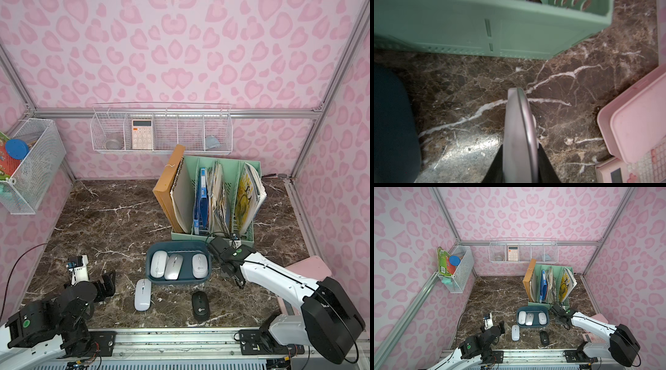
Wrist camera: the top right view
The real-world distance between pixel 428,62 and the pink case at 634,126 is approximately 0.304m.
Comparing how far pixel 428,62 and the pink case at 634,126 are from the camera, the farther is the pink case at 634,126.
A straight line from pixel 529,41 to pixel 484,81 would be 0.077m long.
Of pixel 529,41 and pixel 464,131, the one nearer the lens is pixel 529,41.
